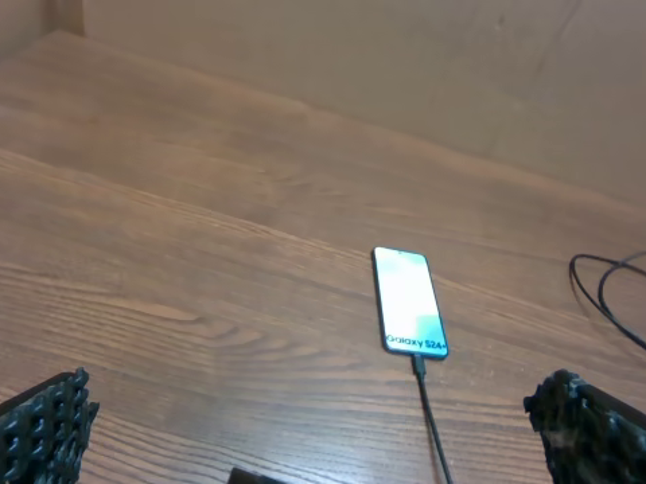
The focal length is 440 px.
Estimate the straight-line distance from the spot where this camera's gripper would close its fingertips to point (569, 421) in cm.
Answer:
5.4

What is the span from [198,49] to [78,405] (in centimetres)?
84.1

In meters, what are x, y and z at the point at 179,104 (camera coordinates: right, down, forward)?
(-0.242, -0.232, 0.723)

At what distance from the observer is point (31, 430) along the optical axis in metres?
0.070

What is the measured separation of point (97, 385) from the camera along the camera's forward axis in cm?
37.1

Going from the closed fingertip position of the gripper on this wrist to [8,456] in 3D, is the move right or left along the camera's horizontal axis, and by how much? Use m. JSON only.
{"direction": "left", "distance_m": 0.040}

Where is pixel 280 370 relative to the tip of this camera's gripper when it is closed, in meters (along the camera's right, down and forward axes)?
(-0.036, 0.094, 0.337)

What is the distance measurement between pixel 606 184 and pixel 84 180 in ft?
3.081

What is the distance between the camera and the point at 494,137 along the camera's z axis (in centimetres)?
85.6

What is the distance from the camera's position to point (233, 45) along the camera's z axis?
2.606 ft

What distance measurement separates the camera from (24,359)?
1.208 ft

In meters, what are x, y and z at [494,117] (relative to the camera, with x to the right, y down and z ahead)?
(0.319, -0.232, 0.832)

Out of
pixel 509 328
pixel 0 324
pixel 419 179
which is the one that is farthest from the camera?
pixel 419 179

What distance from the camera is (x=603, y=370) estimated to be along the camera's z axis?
1.825ft

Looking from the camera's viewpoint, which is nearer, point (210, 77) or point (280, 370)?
point (280, 370)

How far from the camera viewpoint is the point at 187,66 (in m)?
0.822

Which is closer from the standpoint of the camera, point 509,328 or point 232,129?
point 509,328

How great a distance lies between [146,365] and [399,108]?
65.4 centimetres

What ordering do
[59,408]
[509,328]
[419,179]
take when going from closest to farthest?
[59,408] → [509,328] → [419,179]

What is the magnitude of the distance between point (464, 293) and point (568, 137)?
0.460m

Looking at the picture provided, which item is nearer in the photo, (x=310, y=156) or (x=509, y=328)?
(x=509, y=328)

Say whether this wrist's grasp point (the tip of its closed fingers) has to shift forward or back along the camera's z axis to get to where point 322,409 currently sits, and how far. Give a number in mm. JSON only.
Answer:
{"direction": "forward", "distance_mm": 321}

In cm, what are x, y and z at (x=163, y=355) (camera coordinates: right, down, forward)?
(-15.2, 10.8, 40.8)

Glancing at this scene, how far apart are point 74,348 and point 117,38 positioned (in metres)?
0.661

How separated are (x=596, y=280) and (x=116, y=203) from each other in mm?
700

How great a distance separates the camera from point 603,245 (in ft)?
2.500

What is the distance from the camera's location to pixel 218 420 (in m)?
0.381
